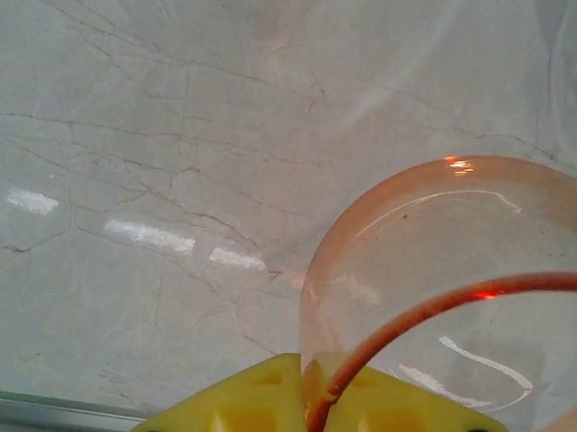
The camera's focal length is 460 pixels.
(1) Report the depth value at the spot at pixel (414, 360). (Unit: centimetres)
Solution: That's 19.9 cm.
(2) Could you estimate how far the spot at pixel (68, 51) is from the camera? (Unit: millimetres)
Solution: It's 132 mm away.
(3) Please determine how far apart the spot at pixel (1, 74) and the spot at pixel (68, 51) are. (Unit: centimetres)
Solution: It's about 1.9 cm.
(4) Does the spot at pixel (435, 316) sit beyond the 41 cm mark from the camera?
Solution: No.
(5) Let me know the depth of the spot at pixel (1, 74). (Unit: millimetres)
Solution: 131 mm, roughly.
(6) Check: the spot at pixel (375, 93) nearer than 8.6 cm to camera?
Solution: No.
